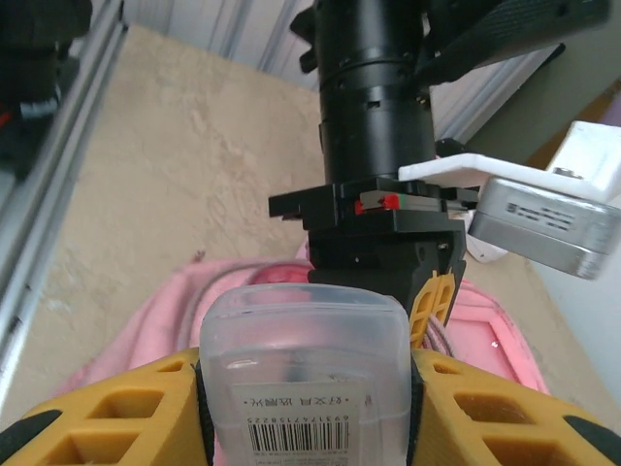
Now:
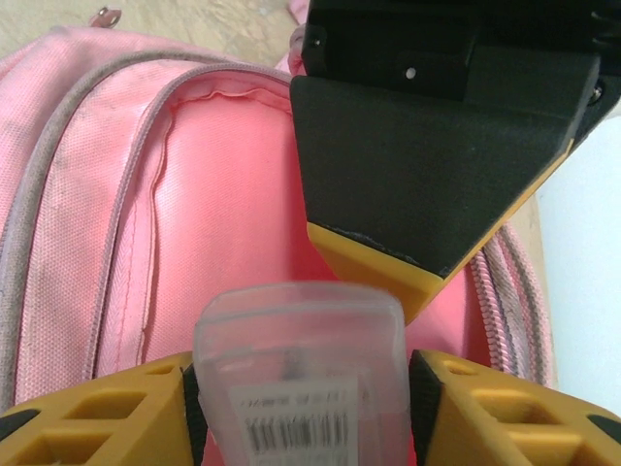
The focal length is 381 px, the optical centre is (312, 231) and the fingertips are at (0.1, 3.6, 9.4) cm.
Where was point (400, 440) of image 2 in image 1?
[399, 447]
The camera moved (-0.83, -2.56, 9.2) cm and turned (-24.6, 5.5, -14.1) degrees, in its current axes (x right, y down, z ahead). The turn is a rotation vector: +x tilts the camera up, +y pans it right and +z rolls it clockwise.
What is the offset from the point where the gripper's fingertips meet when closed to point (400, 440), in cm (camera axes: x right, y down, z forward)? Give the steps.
Match in image 1: (399, 447)
Lens distortion: small
Without the rotation = (399, 447) rotated by (24.6, -5.5, 14.1) degrees = (324, 272)
Shift in y = 272 − 440 = -168 px
Pixels from centre = 272 − 231 = 41 px
Depth = (focal length × move down − pixels from centre × move ahead) ÷ shift = (381 × (-2.56) − 41 × 9.2) ÷ (-168) = (-975.36 − 377.2) ÷ (-168) = -1352.56 ÷ (-168) = 8.1 cm
Right of the camera = (x − centre x) × depth ÷ focal length = (400 − 312) × 8.1 ÷ 381 = 1.9 cm
Down from the camera = (y − centre y) × depth ÷ focal length = (440 − 231) × 8.1 ÷ 381 = 4.4 cm
Offset = (right, down, depth) − fingertips = (1.9, 4.4, 8.1) − (0.1, 3.6, 9.4) = (1.8, 0.8, -1.3) cm
Would the fingertips close on that exact spot? yes
